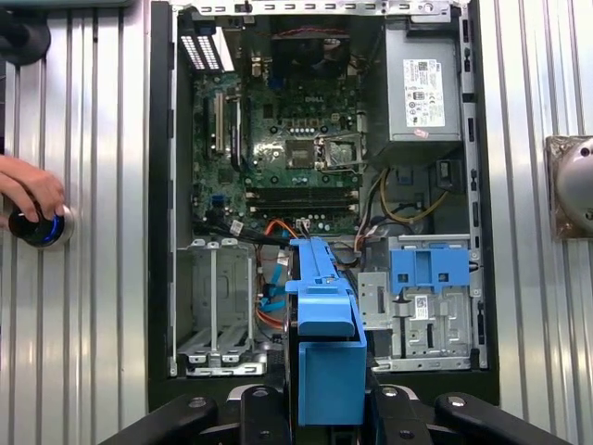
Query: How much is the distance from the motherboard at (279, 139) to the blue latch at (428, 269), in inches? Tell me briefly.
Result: Going straight from the motherboard at (279, 139) to the blue latch at (428, 269) covers 11.2 inches.
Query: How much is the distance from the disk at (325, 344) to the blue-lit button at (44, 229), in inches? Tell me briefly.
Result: Going straight from the disk at (325, 344) to the blue-lit button at (44, 229) covers 21.1 inches.
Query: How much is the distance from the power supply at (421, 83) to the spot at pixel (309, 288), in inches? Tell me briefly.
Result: Going straight from the power supply at (421, 83) to the spot at pixel (309, 288) covers 14.1 inches.
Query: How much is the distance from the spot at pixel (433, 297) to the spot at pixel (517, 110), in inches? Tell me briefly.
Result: Going straight from the spot at pixel (433, 297) to the spot at pixel (517, 110) covers 14.8 inches.
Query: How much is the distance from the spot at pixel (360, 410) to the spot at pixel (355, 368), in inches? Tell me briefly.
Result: Going straight from the spot at pixel (360, 410) to the spot at pixel (355, 368) covers 0.5 inches.
